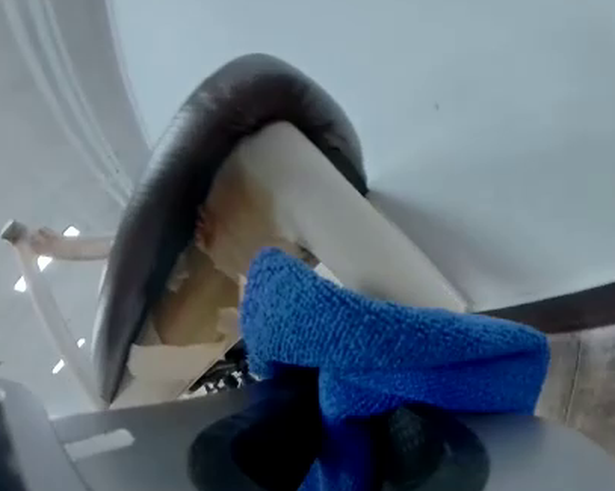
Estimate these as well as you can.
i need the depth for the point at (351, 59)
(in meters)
Around 0.274m.
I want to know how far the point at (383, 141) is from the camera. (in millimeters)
About 323mm.
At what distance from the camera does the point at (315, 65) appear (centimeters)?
Close to 32.3cm.
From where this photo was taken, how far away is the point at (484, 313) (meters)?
I'd estimate 0.342m.
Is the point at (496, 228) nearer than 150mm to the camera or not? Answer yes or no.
no
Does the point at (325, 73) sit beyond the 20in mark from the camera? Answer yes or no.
no
